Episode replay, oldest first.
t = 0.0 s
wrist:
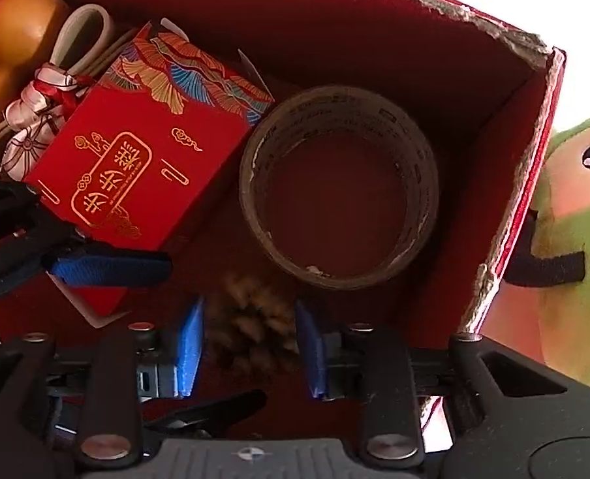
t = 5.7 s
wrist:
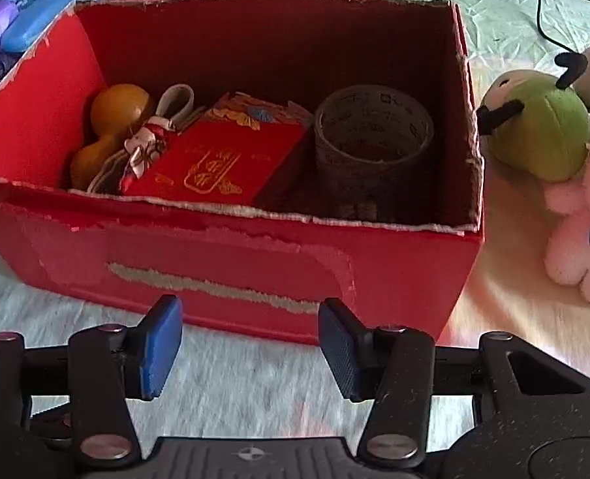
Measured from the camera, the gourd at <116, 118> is 361 mm away.
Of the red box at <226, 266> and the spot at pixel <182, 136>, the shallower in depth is the red box at <226, 266>.
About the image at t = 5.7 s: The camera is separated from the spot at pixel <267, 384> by 283 mm.
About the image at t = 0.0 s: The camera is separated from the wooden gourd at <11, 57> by 227 mm.
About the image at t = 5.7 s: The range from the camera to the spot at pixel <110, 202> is 205 mm.
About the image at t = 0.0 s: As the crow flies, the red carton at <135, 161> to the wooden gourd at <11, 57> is 109 mm.
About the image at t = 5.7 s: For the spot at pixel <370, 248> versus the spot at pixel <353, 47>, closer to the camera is the spot at pixel <370, 248>.
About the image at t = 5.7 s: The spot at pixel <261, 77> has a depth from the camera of 360 mm.
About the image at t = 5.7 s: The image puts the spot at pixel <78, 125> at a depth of 366 mm.
